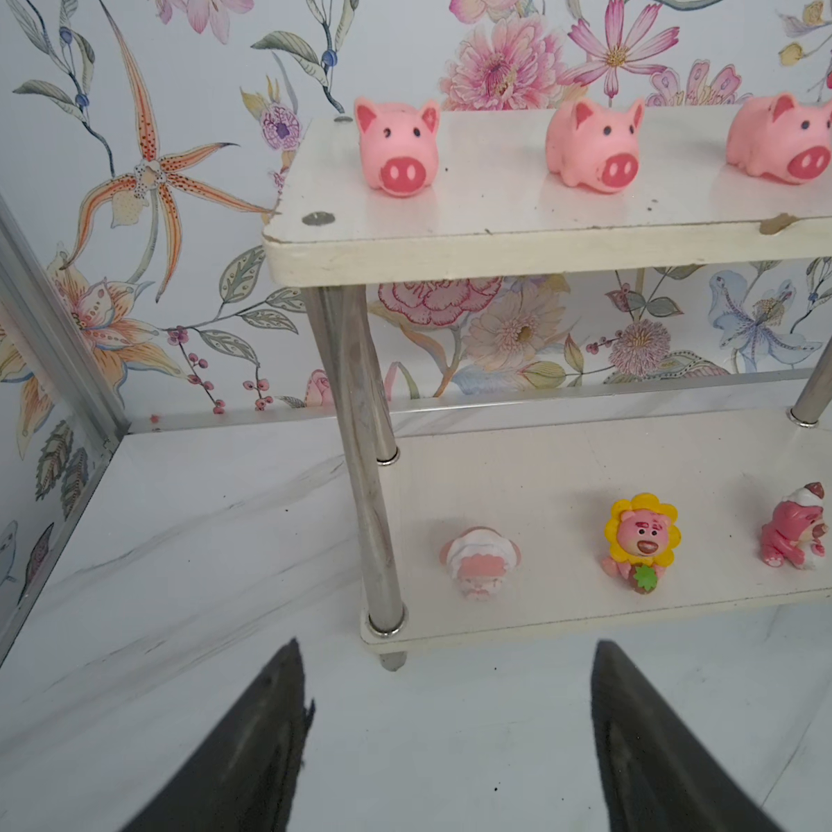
Getting the fingertips onto the pink pig near (398, 131) requires moving 19 mm left, 95 mm up and 137 mm forward.
Lining up the fingers on the two-tier white chrome-legged rack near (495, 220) means moving them 16 mm right and 68 mm up.
The lateral correction needed for the whitish round-headed figurine near (481, 556) is to the right.
In this image, the depth of the two-tier white chrome-legged rack is roughly 168 mm.
The approach depth from the fingertips to the whitish round-headed figurine near (481, 556) is about 189 mm.
